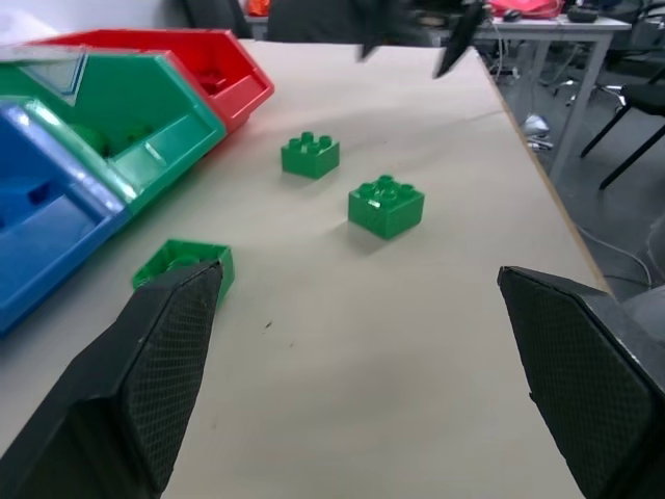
how far away is the green block seen at (387, 207) from the camera in this shot
=> 22.6 centimetres
Verify: width of the green block seen at (387, 207) > 9 centimetres?
=> Nope
